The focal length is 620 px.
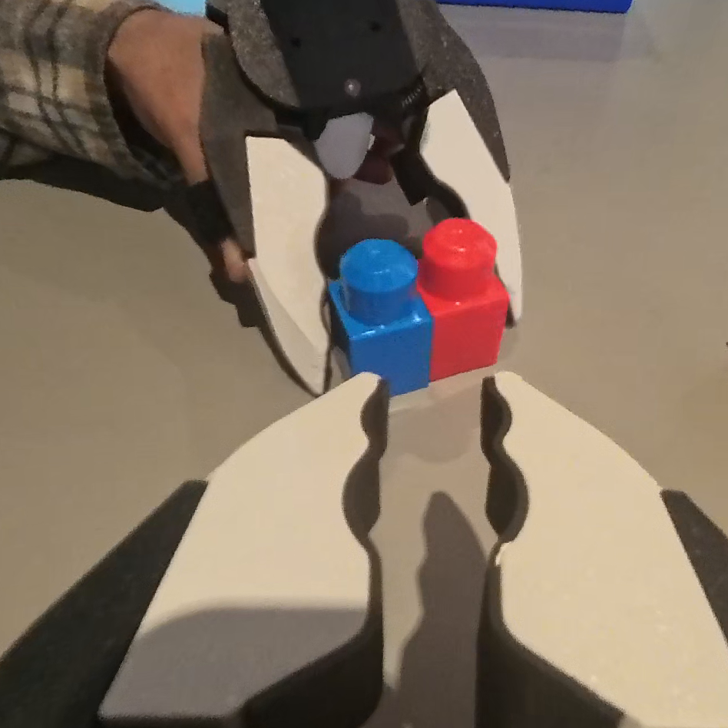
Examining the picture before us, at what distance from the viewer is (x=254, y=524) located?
0.087 meters

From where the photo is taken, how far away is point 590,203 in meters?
0.335

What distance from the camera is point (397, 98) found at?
24.3 cm

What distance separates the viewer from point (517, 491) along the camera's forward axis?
91mm

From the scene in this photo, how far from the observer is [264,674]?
0.213 feet

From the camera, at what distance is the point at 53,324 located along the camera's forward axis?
0.282 metres

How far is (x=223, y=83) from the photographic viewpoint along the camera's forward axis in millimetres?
227

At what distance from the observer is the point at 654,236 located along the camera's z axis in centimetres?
31.4
